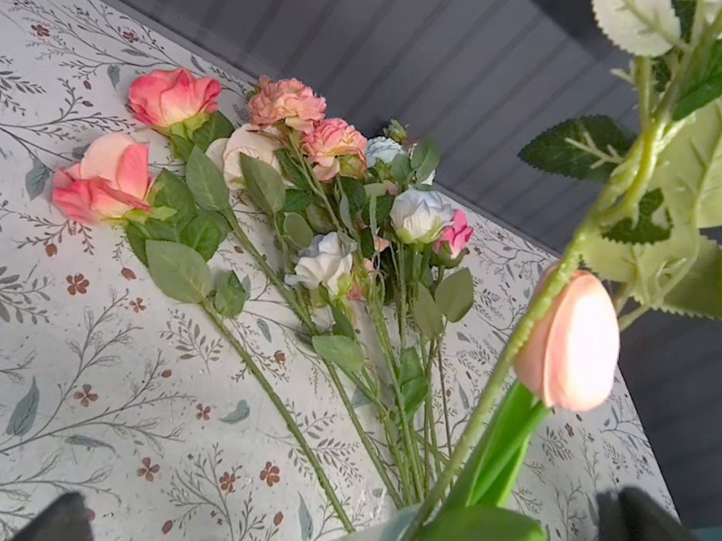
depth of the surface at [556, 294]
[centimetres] The surface at [556, 294] sits about 17.6 cm away.
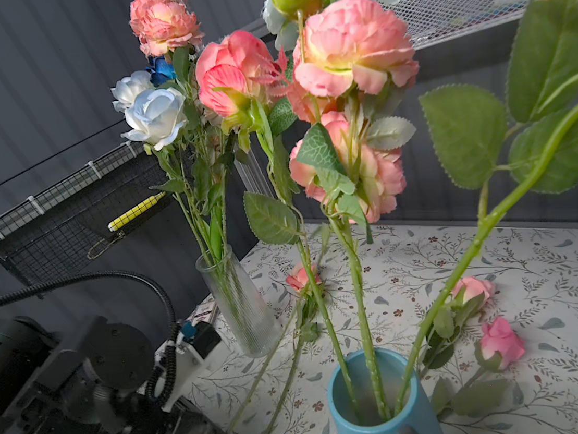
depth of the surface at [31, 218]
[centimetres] The surface at [31, 218] sits about 67.6 cm away.
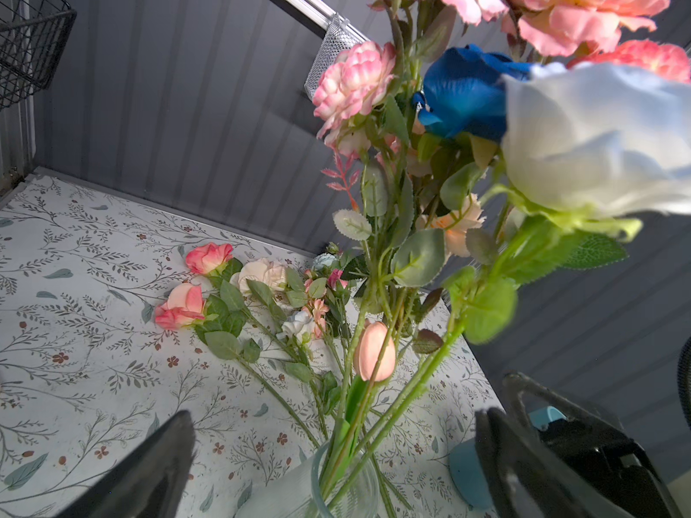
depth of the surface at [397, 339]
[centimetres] The surface at [397, 339] sits about 25.1 cm away.
